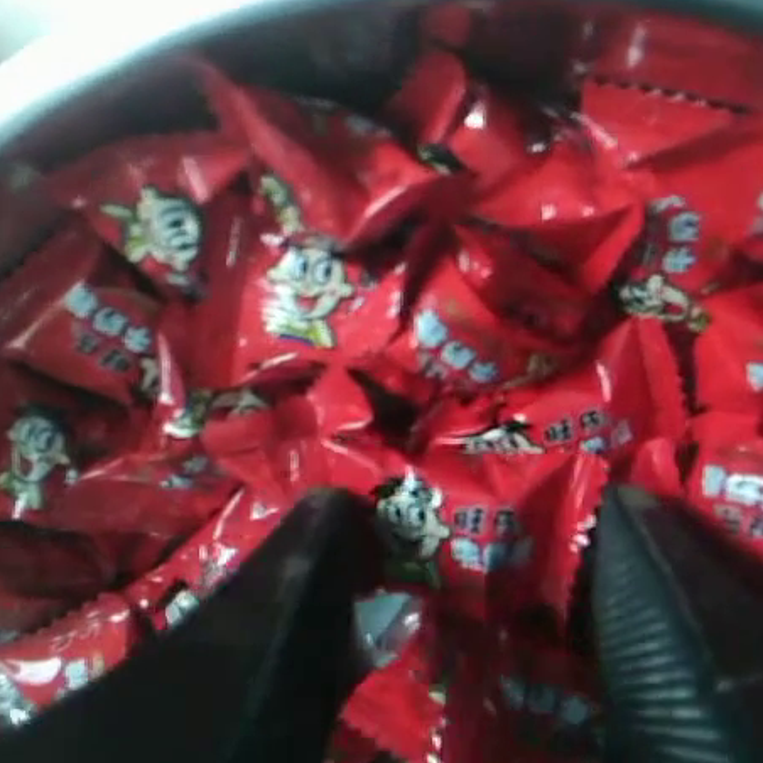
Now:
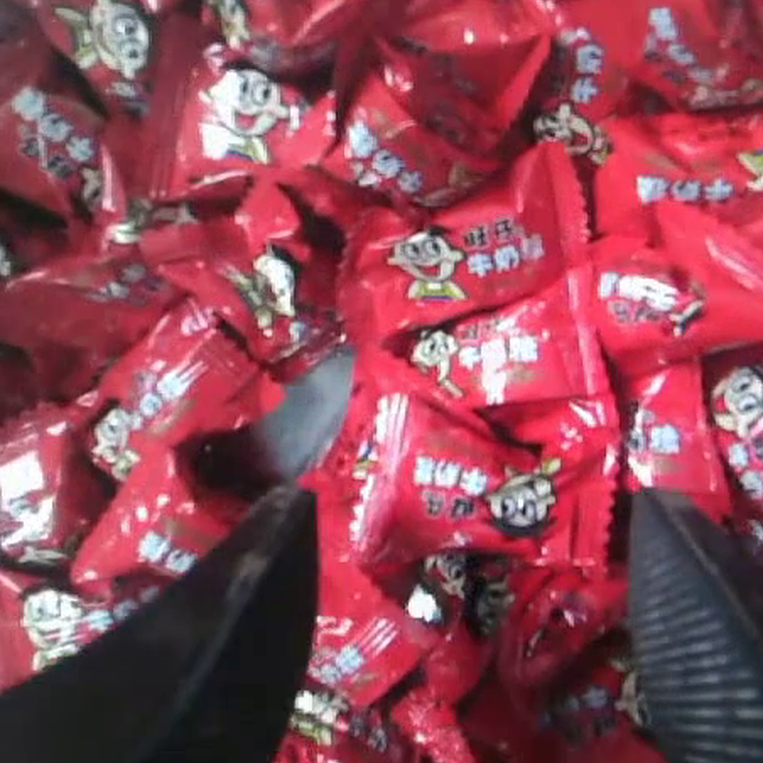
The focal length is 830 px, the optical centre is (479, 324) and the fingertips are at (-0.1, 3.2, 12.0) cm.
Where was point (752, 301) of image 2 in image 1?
out of view
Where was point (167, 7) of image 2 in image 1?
[217, 197]
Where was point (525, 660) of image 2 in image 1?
out of view
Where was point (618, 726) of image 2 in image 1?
out of view
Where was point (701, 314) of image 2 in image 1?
out of view
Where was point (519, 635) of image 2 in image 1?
out of view
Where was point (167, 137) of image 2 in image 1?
[225, 325]
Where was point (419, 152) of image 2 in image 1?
[494, 344]
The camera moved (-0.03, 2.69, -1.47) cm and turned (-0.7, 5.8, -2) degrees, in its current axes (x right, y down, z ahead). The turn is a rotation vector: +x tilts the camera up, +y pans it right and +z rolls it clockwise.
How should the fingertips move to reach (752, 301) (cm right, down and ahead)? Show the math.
Match in image 1: out of view, so can't triangulate
Depth: about 11.5 cm
Right of the camera = (x - centre x) * depth / focal length = (752 - 479) * 11.5 / 830 = 3.8 cm
Down from the camera = (y - centre y) * depth / focal length = (301 - 324) * 11.5 / 830 = -0.3 cm
Offset = (right, down, depth) - fingertips = (3.8, -0.3, 11.5) - (-0.1, 3.2, 12.0) = (3.9, -3.5, -0.5) cm
Would closing now pinch that exact spot? no
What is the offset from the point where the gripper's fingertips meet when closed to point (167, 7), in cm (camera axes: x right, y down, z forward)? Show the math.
Match in image 1: (217, 197)
Lens distortion: small
Corrected for the turn = (217, 197) rotated by (0.7, -5.8, 2) degrees = (126, 171)
Shift in y = 171 - 7 = 164 px
Pixels from centre = 171 - 324 = -153 px
Depth = (focal length * move down - pixels from centre * move ahead) / shift = (830 * 2.69 - (-153) * (-1.47)) / 164 = (2232.7 - 224.91) / 164 = 2007.79 / 164 = 12.2 cm
Right of the camera = (x - centre x) * depth / focal length = (167 - 479) * 12.2 / 830 = -4.6 cm
Down from the camera = (y - centre y) * depth / focal length = (7 - 324) * 12.2 / 830 = -4.7 cm
Offset = (right, down, depth) - fingertips = (-4.6, -4.7, 12.2) - (-0.1, 3.2, 12.0) = (-4.5, -7.9, 0.2) cm
Would closing now pinch that exact spot? no
